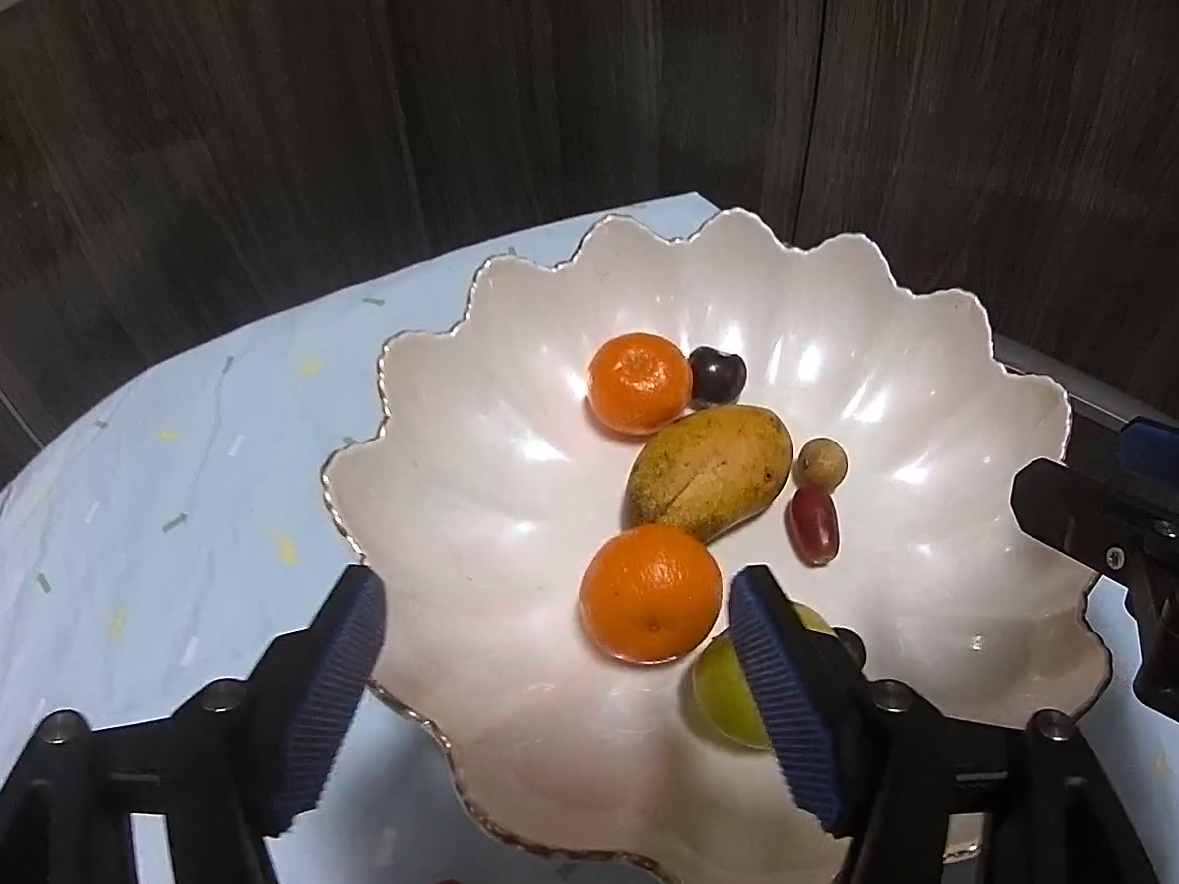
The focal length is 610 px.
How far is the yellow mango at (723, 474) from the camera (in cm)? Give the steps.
Real size ≈ 5.7 cm
Opposite edges: (637, 455), (783, 487)
Size in pixels = √((783 - 637)² + (487 - 455)²) = 149 px
Distance from the camera = focal length × real size / size in pixels = 610 × 5.7 / 149 = 23.3 cm
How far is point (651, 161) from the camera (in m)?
0.451
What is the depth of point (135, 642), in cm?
21.1
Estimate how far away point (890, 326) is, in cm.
25.8
